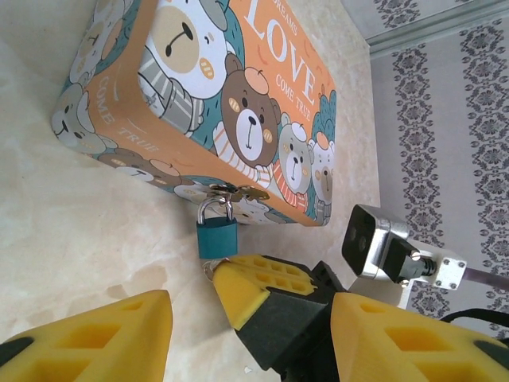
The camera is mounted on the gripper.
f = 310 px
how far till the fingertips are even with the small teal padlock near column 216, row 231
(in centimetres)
8.6

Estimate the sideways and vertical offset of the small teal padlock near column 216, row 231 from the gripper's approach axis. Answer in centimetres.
left by 2.1, then down by 2.8

